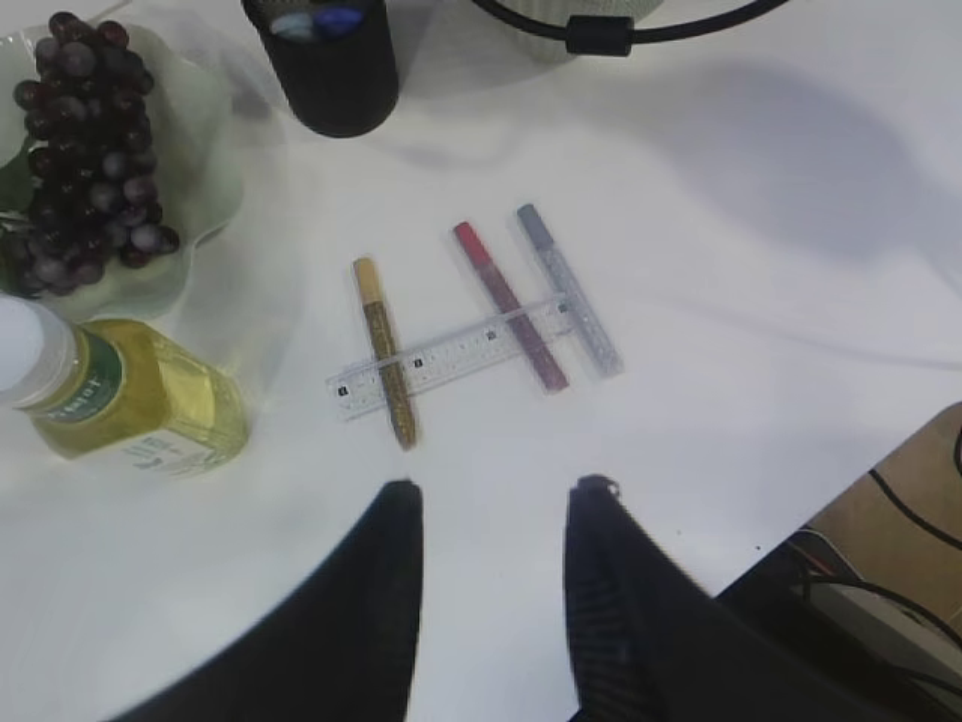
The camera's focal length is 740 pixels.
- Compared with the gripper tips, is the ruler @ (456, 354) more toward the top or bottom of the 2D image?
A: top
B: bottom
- A: top
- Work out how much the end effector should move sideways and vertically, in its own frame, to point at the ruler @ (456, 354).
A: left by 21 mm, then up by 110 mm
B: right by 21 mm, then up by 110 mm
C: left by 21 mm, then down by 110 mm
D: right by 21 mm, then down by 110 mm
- C: left by 21 mm, then down by 110 mm
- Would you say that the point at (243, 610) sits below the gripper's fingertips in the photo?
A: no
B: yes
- B: yes
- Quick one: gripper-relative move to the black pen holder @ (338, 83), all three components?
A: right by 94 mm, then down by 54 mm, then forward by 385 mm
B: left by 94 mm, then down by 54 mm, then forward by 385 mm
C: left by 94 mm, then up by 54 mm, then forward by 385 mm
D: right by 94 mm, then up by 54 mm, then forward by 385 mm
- C: left by 94 mm, then up by 54 mm, then forward by 385 mm
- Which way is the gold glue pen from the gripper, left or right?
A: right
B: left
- B: left
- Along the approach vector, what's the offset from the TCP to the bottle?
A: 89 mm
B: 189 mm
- B: 189 mm
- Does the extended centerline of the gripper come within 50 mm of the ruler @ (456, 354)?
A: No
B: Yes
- A: No
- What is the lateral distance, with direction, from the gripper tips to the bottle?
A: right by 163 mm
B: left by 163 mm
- B: left by 163 mm
